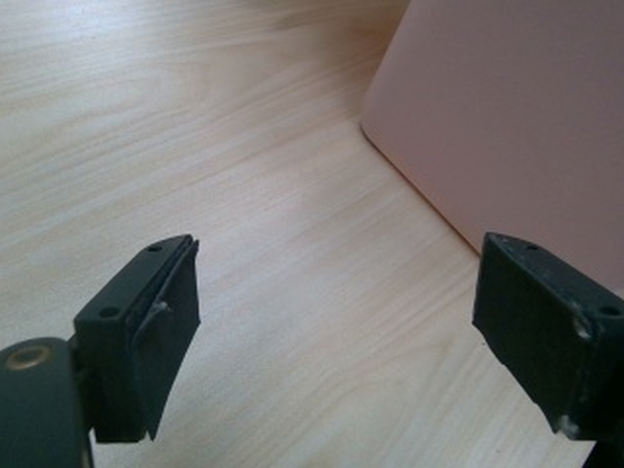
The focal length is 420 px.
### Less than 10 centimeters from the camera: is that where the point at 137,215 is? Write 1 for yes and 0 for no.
0

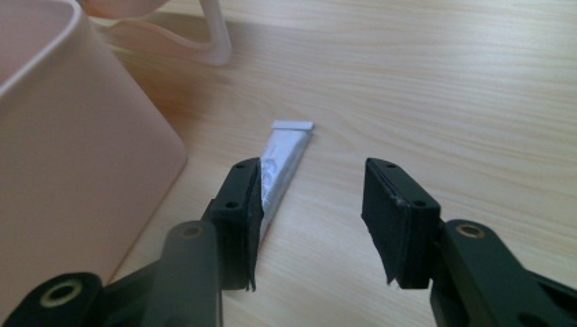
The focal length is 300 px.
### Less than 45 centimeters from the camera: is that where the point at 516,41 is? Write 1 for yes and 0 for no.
1

